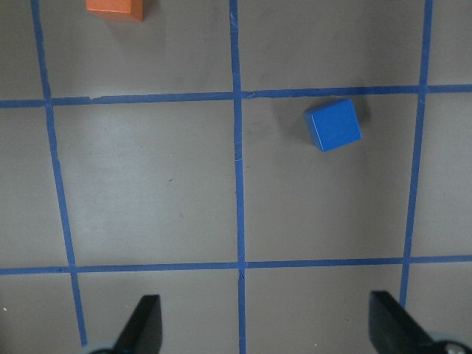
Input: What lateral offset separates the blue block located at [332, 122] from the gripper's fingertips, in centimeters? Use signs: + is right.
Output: 9.7
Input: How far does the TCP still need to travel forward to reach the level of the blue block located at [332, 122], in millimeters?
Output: 250
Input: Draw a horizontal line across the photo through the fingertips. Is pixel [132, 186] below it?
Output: no
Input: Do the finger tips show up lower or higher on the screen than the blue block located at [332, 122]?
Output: lower
